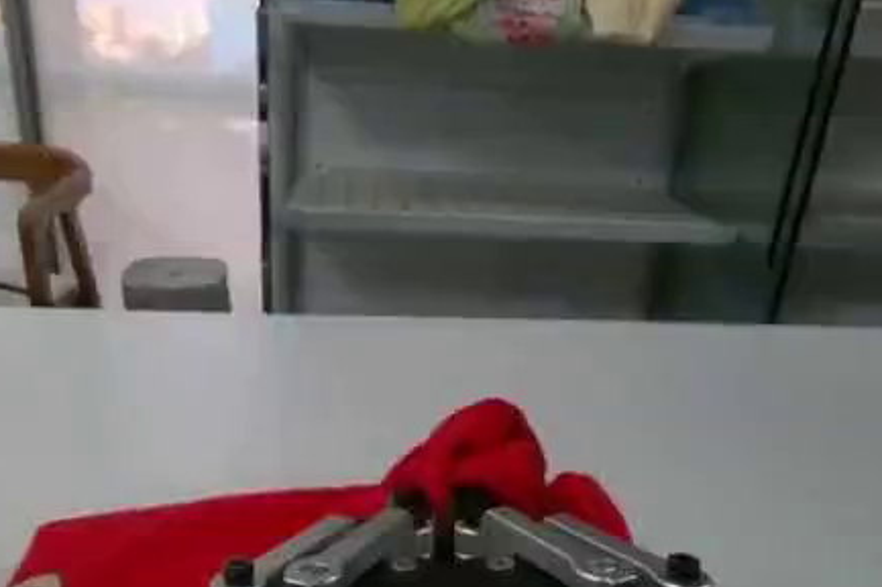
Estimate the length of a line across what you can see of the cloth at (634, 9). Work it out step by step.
True size ≈ 15.3 cm
Endpoints: (591, 19), (678, 0)
Size in pixels = √((678 − 591)² + (19 − 0)²) = 89 px
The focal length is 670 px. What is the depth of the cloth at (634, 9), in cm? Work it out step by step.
Distance from the camera = focal length × true size / size in pixels = 670 × 15.3 / 89 = 115.2 cm
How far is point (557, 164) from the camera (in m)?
1.632
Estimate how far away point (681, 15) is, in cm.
121.4
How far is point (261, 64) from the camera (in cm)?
108.2
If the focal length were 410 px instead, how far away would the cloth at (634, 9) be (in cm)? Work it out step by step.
Distance from the camera = focal length × true size / size in pixels = 410 × 15.3 / 89 = 70.5 cm
